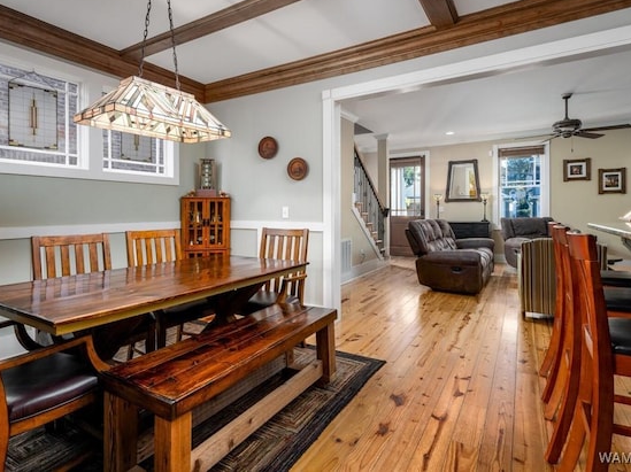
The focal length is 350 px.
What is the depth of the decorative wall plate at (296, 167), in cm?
375.6
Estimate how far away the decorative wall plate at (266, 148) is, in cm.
394.1
